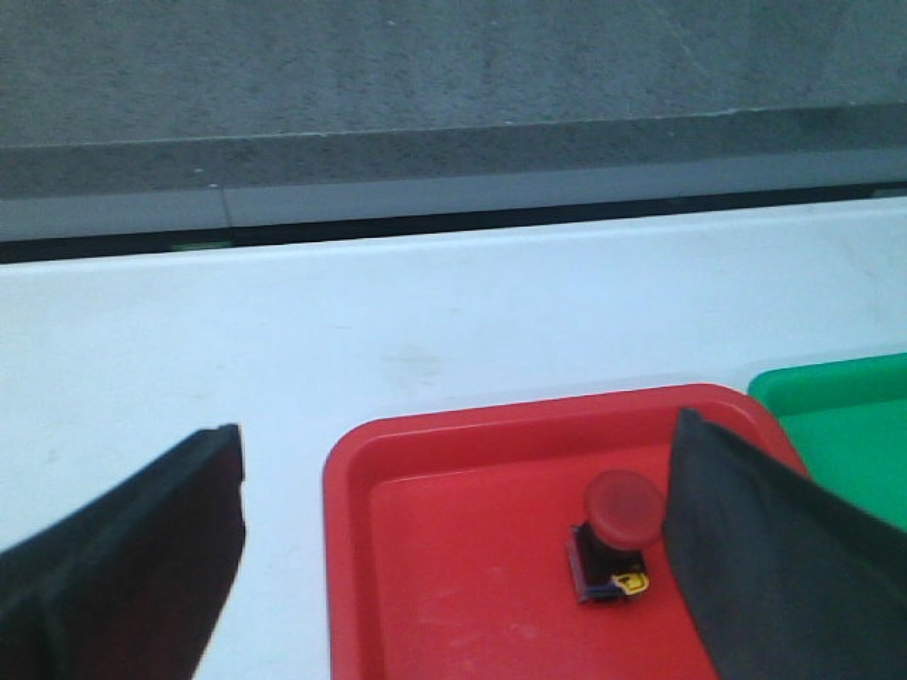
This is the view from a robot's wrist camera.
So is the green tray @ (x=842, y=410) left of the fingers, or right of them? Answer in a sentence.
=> To reach the green tray @ (x=842, y=410), the hand has to go right.
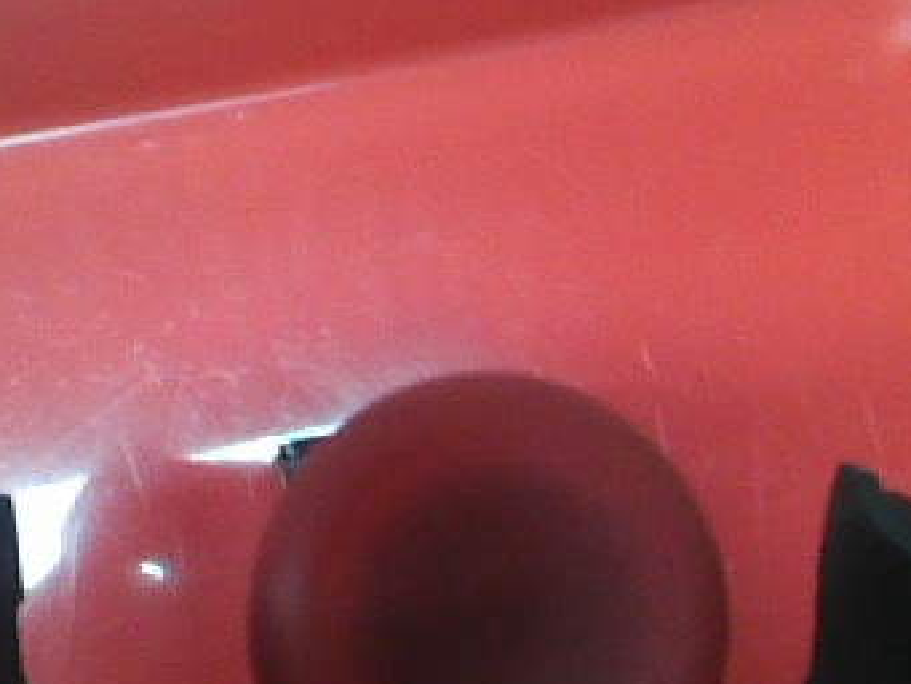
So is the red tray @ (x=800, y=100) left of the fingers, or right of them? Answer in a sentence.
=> To reach the red tray @ (x=800, y=100), the hand has to go right.
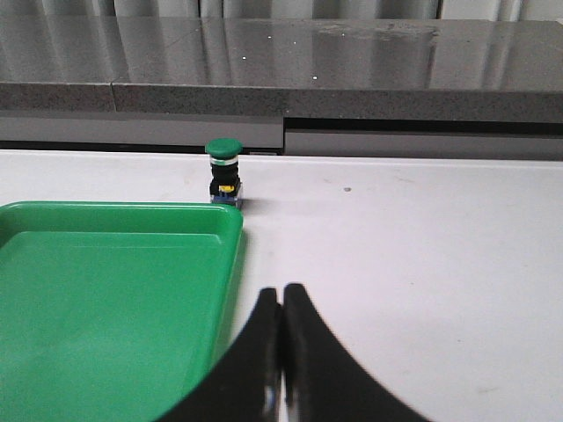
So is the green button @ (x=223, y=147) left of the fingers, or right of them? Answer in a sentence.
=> To reach the green button @ (x=223, y=147), the hand has to go left.
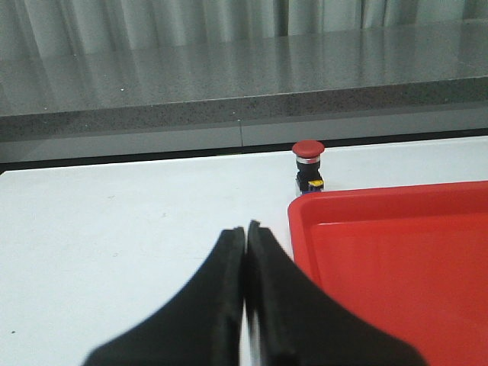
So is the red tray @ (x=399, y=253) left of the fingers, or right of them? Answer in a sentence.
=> To reach the red tray @ (x=399, y=253), the hand has to go right.
